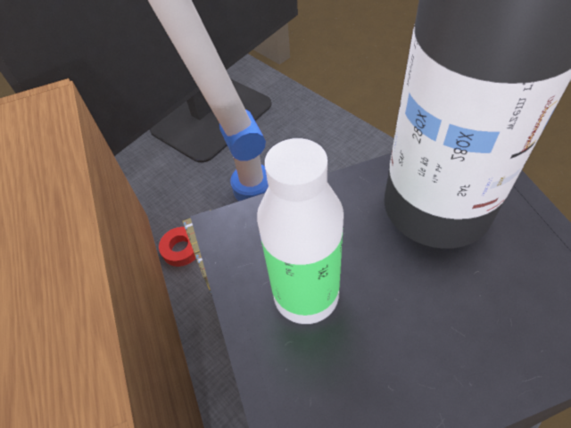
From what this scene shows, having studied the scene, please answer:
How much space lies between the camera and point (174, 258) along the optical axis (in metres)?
0.70

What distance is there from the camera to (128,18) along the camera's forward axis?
0.65 metres

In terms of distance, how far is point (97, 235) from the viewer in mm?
405

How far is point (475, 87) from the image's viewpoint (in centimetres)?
22.4

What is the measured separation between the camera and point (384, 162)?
398 millimetres

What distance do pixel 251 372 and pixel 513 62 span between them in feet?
0.78

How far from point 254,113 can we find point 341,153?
0.20 metres

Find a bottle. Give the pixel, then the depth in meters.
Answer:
(301,231), 0.226 meters

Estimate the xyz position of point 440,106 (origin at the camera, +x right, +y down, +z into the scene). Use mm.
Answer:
(86, -60, 245)

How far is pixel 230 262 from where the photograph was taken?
0.35 metres

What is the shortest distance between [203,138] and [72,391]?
0.61 m

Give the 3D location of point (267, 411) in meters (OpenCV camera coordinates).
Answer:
(-0.012, 0.126, 0.281)

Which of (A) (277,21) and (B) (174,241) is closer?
(B) (174,241)

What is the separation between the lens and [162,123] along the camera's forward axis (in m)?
0.91

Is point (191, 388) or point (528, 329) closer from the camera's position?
point (528, 329)

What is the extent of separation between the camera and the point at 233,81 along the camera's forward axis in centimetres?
96.9

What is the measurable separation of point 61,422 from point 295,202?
0.24 m

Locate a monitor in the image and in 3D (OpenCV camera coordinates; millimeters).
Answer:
(135, 63), at (-239, -239, 702)

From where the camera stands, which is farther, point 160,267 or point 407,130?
point 160,267
